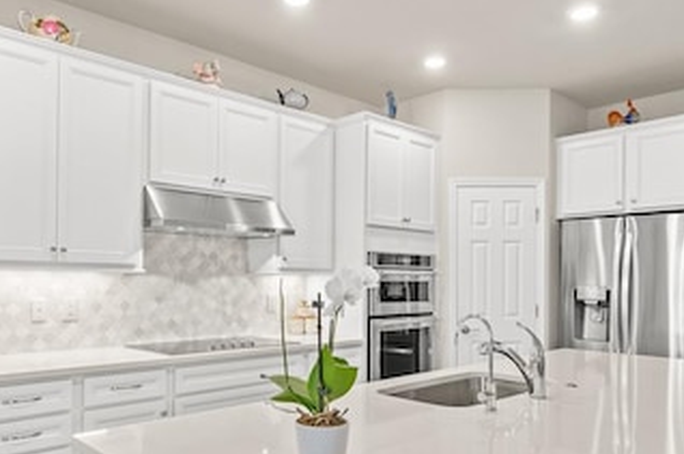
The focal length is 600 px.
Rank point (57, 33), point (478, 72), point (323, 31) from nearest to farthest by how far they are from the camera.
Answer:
point (57, 33) < point (323, 31) < point (478, 72)

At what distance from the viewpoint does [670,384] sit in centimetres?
237

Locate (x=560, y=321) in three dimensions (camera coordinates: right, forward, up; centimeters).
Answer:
(174, 477, -78)

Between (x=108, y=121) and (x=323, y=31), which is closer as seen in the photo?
(x=108, y=121)

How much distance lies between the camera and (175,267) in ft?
12.2

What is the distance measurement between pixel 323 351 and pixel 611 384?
5.67 ft

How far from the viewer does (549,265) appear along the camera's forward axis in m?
4.79

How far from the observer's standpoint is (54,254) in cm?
289

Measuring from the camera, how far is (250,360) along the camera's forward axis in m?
3.33

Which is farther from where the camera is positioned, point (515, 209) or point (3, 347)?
point (515, 209)

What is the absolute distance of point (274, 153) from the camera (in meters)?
3.94

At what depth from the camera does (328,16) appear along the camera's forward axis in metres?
3.61

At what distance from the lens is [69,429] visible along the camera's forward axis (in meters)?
2.61

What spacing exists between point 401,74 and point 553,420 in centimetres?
331

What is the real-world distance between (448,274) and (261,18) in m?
2.33

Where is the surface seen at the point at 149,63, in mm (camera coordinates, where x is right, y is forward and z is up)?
(-1187, 3783, 979)

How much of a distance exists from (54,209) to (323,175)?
186 cm

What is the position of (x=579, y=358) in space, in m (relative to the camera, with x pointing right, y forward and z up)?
(1.23, 3.07, -0.69)

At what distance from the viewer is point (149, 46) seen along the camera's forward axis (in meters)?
3.80

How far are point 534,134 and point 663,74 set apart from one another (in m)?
0.95

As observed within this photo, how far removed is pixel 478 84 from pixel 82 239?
10.5 feet

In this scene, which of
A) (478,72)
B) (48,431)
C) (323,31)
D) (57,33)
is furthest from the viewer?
(478,72)

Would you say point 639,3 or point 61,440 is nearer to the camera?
point 61,440
